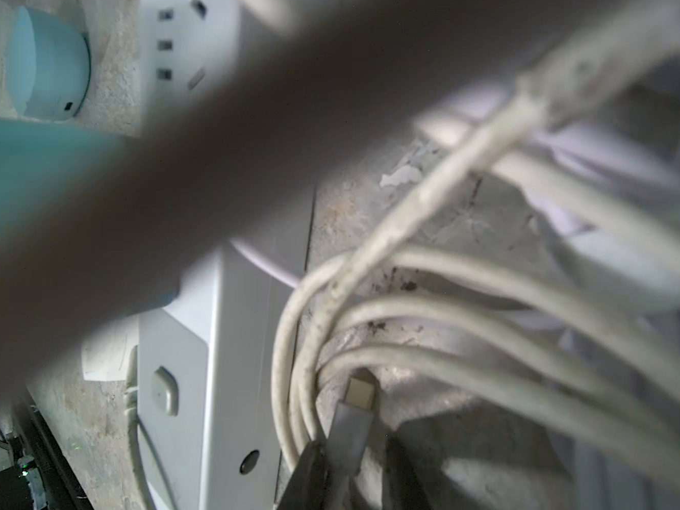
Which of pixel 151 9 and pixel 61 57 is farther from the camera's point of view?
pixel 61 57

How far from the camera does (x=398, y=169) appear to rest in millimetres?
85

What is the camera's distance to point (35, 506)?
0.303 metres

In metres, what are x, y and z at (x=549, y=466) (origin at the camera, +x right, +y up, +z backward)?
(0.044, -0.041, -0.071)

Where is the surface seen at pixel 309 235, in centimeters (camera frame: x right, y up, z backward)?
(-0.9, 0.5, -10.3)

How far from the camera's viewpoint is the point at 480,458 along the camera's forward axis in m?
0.079

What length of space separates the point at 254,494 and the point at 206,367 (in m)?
0.052

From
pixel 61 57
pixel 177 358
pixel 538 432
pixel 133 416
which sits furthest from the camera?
pixel 61 57

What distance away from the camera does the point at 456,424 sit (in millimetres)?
81

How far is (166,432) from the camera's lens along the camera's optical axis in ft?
0.350

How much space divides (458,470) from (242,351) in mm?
62

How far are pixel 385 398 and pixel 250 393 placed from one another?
4.0cm

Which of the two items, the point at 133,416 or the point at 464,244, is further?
the point at 133,416

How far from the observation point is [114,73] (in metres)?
0.168

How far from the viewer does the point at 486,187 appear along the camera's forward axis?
0.073 m

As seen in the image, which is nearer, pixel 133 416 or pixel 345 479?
pixel 345 479

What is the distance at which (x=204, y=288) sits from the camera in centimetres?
8.7

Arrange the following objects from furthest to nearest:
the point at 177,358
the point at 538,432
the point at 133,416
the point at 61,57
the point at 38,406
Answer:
1. the point at 38,406
2. the point at 61,57
3. the point at 133,416
4. the point at 177,358
5. the point at 538,432

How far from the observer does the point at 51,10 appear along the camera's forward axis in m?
0.212

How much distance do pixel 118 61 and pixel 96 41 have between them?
0.087ft

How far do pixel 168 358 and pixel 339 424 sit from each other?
5.3cm

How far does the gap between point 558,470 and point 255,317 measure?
77 millimetres

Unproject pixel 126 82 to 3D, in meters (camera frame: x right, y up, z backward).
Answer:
(-0.099, 0.074, -0.162)
